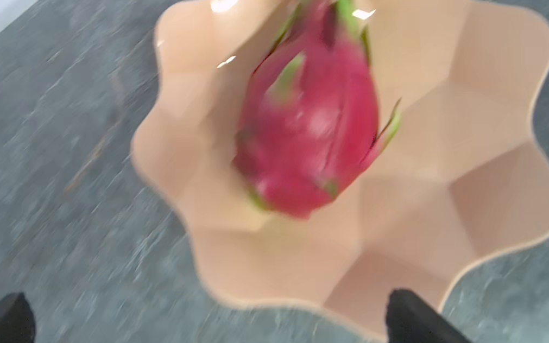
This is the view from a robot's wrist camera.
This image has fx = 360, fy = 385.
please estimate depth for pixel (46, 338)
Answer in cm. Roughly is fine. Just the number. 29
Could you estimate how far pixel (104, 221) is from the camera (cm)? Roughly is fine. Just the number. 30
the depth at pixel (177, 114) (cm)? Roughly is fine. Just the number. 26
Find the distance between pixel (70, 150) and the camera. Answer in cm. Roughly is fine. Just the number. 31
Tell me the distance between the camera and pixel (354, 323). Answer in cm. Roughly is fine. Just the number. 22
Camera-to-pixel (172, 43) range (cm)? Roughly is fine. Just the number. 26
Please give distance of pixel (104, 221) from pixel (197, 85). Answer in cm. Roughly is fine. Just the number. 14
